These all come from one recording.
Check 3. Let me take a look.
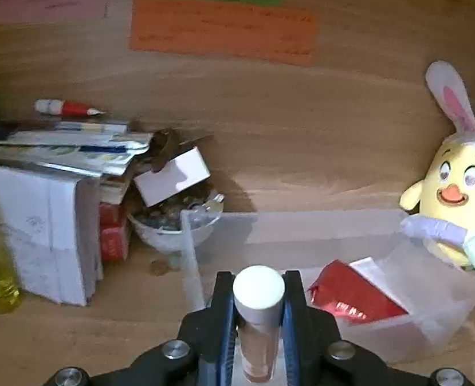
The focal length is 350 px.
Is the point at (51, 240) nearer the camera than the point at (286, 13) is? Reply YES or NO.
YES.
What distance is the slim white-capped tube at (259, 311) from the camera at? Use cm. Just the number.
9.7
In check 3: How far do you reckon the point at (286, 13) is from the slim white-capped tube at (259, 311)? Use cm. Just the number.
35.3
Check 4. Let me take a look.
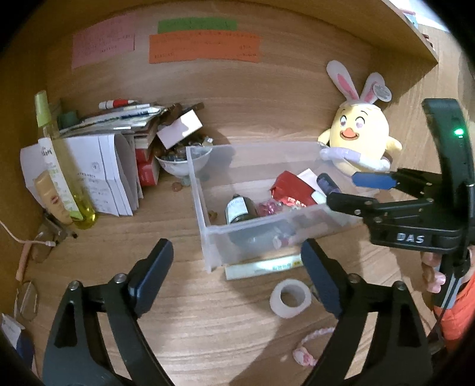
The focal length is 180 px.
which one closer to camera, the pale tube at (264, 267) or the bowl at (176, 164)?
pale tube
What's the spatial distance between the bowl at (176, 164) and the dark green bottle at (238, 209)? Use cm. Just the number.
13.4
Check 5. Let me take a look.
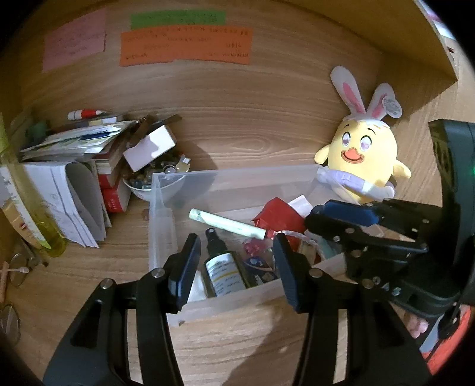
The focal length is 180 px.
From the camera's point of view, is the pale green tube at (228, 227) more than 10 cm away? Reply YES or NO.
YES.
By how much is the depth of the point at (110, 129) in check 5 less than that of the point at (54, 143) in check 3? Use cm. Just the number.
12.6
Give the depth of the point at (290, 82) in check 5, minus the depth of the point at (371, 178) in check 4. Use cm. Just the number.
10.2
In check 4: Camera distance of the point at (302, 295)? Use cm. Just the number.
15.2
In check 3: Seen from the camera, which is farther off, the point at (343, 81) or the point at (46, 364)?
point at (343, 81)
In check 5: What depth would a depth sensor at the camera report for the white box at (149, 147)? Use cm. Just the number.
21.9
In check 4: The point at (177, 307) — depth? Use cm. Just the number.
15.4
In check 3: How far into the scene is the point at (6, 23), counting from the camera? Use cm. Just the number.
30.8
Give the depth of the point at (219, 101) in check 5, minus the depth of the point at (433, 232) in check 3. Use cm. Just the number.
-10.0
